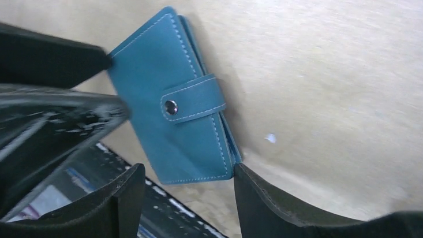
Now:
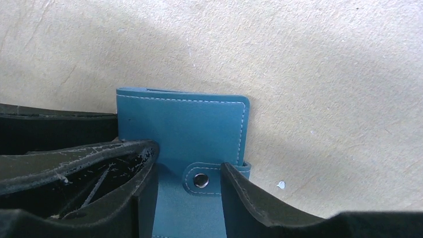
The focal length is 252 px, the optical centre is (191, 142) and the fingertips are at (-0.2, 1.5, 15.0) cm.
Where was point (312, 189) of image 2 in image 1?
[305, 145]
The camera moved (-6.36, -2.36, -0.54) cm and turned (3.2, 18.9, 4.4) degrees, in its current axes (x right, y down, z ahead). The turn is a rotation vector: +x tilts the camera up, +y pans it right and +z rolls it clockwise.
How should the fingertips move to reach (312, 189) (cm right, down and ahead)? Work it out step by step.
Same point in image 1: (305, 145)
Lens distortion: small
With the camera's turn undone = (305, 145) rotated by (-3.2, -18.9, -4.4) degrees = (216, 153)
Shift in x = 216 - 312 = -96 px
Pixels from centre = 216 - 191 = 25 px
Depth = (focal length × move right - pixels from centre × move ahead) / shift = (252 × (-6.36) - 25 × (-0.54)) / (-96) = (-1602.72 - (-13.5)) / (-96) = -1589.22 / (-96) = 16.6 cm
Right of the camera = (x - centre x) × depth / focal length = (312 - 191) × 16.6 / 252 = 8.0 cm
Down from the camera = (y - centre y) × depth / focal length = (189 - 142) × 16.6 / 252 = 3.1 cm
Offset = (right, down, depth) - fingertips = (8.0, 3.1, 16.6) - (-0.2, 1.5, 15.0) = (8.2, 1.6, 1.6) cm
Between the fingers? no
